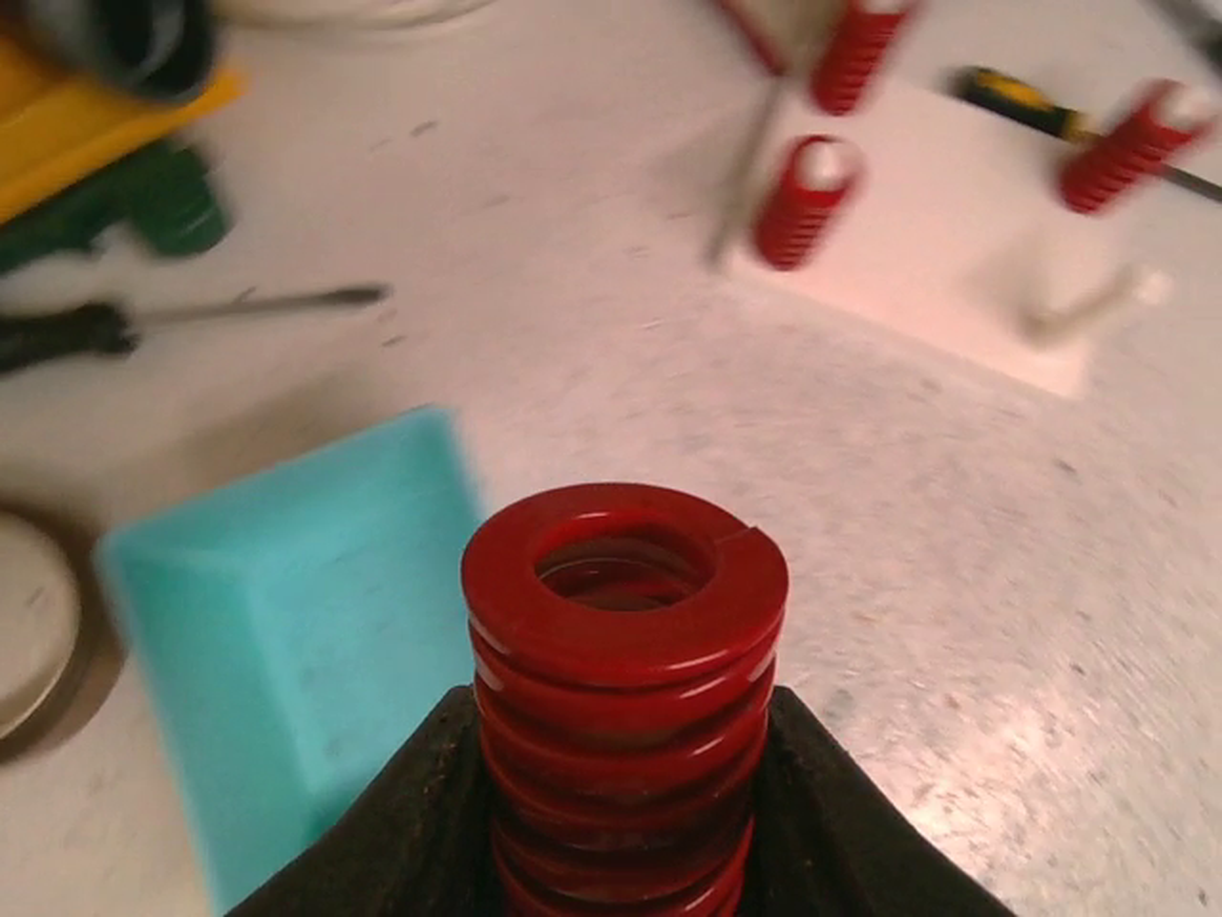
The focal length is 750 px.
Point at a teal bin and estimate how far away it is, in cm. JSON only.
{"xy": [291, 610], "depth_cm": 28.1}
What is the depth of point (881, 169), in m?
0.34
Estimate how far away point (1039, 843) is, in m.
0.29
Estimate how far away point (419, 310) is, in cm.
31.4
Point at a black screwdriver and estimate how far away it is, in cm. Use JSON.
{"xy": [104, 329], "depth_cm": 28.3}
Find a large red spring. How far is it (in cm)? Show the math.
Pixel: (646, 744)
Opposite edges: (478, 700), (768, 700)
Span in the image = 768 - 478 = 290 px
True span ~ 2.9 cm
Depth = focal length * true span / span in the image = 750 * 2.9 / 290 = 7.5 cm
